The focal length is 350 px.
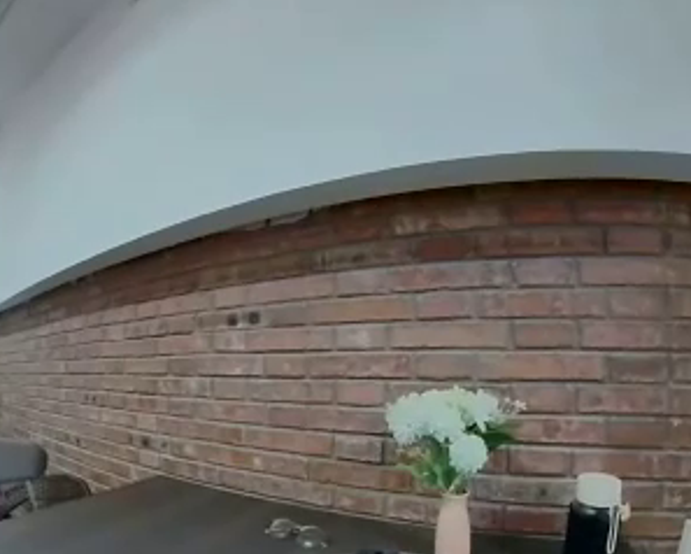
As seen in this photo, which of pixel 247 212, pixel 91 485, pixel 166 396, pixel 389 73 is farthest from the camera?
pixel 91 485

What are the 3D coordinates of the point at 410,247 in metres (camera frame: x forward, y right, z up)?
(0.713, 0.129, 0.061)

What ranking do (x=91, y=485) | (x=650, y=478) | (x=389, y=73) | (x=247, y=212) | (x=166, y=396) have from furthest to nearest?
1. (x=91, y=485)
2. (x=166, y=396)
3. (x=247, y=212)
4. (x=389, y=73)
5. (x=650, y=478)

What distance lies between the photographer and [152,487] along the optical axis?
2.479 ft

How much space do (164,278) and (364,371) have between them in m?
0.699

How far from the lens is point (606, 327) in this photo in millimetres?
522

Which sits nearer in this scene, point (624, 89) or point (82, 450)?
point (624, 89)

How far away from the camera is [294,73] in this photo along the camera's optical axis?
2.554 feet

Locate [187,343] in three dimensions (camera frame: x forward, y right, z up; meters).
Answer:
(0.924, -0.439, -0.166)

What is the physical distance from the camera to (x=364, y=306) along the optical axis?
2.381 ft

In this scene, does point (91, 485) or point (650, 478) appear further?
point (91, 485)

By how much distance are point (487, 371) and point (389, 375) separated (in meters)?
0.190

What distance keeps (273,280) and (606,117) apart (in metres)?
0.731

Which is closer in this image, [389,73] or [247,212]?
[389,73]

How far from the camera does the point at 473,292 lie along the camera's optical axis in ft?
2.095

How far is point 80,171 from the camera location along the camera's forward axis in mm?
1187

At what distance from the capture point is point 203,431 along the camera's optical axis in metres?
0.838

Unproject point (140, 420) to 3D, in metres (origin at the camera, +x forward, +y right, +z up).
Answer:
(0.960, -0.654, -0.411)

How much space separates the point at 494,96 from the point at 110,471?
4.974ft

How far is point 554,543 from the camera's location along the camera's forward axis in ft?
1.389

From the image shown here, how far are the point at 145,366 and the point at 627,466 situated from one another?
1247 mm

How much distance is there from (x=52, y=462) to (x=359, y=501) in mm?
1567

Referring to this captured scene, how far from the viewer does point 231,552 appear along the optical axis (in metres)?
0.457
